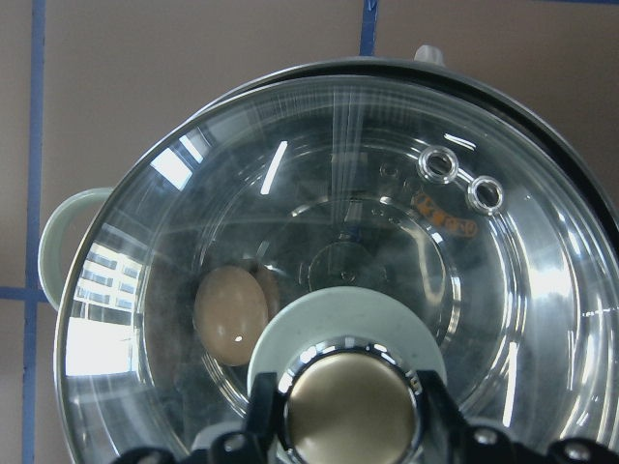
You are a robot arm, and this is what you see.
1. Should you shift left or right to be lined up with the lid near 400,215?
Right.
2. What is the depth gap between the gripper fingertips and the small tan egg near 230,311, along the approach direction only?
Approx. 9.5 centimeters.
3. Tell me how to nudge the arm so it's aiming right at the small tan egg near 230,311.
5.8 centimeters left, 0.5 centimeters up.
4. On the wrist camera, does the arm need to shift up or down to be pointed dead at the lid near 400,215?
Up.
5. Give me the depth of the lid near 400,215.
Approx. 27.1 centimeters.
